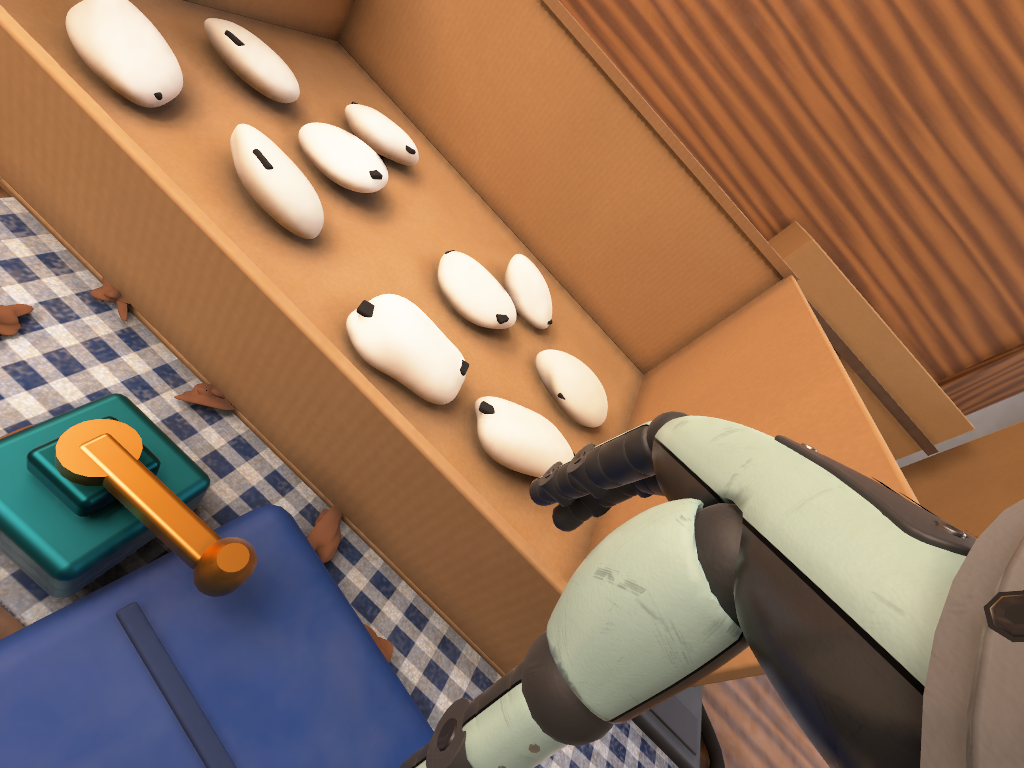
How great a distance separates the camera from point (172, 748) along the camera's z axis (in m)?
0.237

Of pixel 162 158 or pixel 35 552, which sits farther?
pixel 162 158

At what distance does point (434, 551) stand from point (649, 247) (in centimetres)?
72.0

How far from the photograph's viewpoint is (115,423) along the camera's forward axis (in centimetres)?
26.1

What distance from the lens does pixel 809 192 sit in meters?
1.554

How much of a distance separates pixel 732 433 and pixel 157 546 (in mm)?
368

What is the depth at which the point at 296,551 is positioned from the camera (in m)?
0.327

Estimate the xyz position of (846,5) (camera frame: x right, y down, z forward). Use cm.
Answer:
(98.6, -111.5, 132.9)

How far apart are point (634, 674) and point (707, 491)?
3.2cm

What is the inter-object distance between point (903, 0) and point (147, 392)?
6.583 ft

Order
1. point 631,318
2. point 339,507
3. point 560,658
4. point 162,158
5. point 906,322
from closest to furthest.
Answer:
point 560,658
point 339,507
point 162,158
point 631,318
point 906,322

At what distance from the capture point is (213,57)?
2.056ft

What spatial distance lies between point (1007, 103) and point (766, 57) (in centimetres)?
67.0

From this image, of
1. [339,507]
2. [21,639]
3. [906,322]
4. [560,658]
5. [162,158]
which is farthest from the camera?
[906,322]

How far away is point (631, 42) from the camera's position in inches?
61.32

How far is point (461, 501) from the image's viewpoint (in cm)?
32.4

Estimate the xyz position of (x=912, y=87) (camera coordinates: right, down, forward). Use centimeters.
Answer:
(120.0, -88.9, 135.2)

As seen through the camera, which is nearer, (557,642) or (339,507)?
(557,642)

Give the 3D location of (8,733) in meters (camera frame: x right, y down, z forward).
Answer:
(-0.232, 0.161, 0.208)

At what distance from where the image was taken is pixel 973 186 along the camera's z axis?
1395 millimetres

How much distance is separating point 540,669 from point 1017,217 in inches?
82.93

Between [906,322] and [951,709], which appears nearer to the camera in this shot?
[951,709]

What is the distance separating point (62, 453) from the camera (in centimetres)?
23.9
